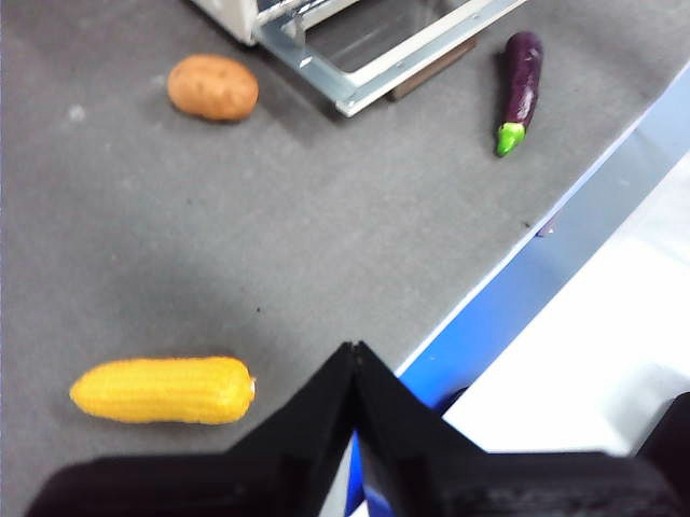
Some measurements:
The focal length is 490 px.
### wondering how long the potato is
Roughly is fine.
4 inches

### Looking at the picture, what's the actual width of the corn cob? Roughly is fine.
2 inches

### Compute the real length of the corn cob. Roughly is fine.
5 inches

### Across, is the potato bigger than 6 inches? (yes/no)
No

### Give the 3D distance separating the table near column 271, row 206 and the corn cob near column 165, row 389. Roughly is fine.
8 inches

